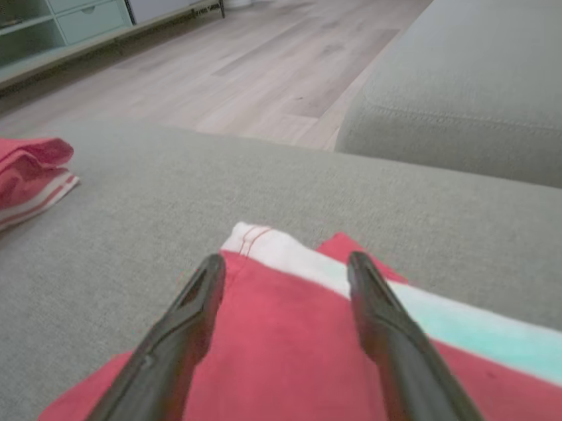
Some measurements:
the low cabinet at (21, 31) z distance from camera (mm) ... 1676
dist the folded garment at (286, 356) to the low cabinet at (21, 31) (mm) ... 2252
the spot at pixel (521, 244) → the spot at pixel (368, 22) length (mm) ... 2374
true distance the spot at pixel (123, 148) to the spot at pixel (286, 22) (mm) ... 2460
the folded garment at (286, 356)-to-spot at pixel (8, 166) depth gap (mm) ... 101
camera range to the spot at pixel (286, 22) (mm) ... 2433
